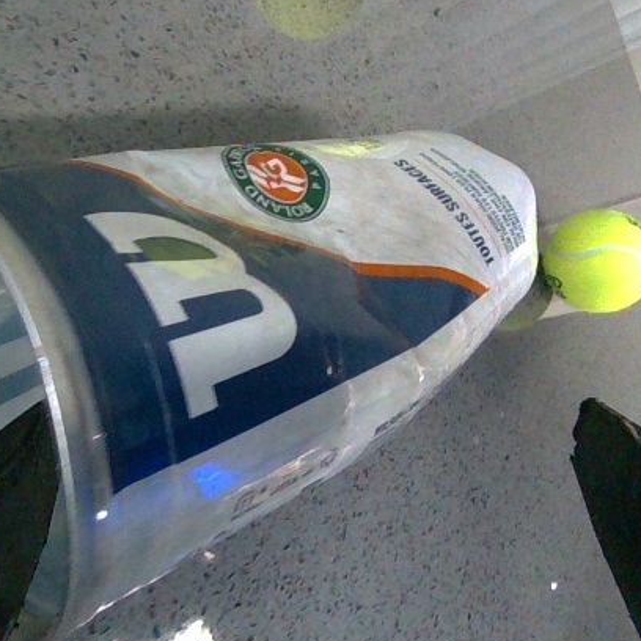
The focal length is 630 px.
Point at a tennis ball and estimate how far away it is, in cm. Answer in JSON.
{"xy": [599, 258], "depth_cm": 38.5}
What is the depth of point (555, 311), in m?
0.42
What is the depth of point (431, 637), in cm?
23.3
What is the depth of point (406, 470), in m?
0.25
